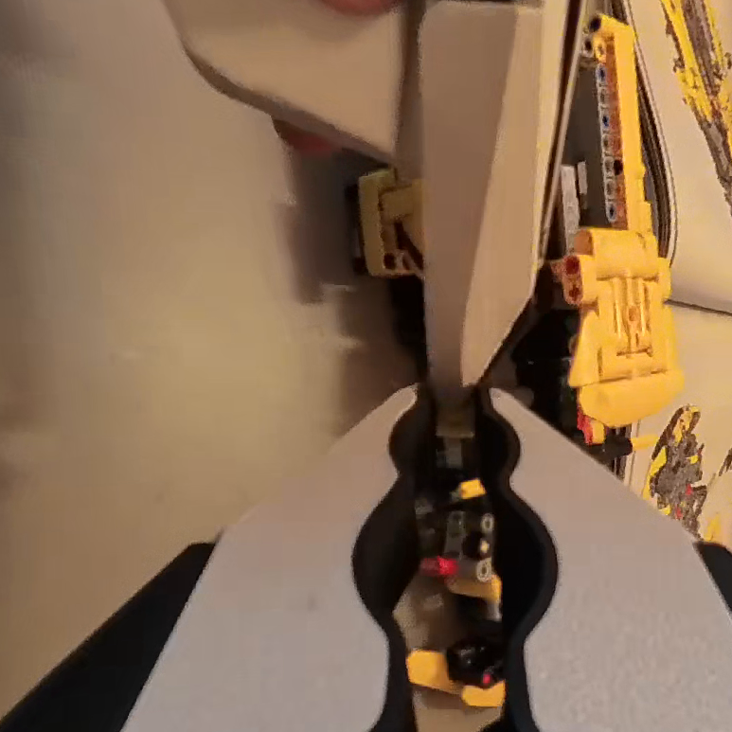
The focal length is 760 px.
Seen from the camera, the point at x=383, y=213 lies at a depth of 9.8 inches.
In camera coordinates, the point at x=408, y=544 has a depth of 4.1 inches.
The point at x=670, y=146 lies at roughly 14.3 inches from the camera.
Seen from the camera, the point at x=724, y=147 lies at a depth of 16.4 inches.
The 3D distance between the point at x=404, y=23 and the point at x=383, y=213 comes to 5.3 inches.
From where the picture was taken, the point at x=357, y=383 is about 10.2 inches away.
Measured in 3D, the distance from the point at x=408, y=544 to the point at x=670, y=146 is 12.6 inches.
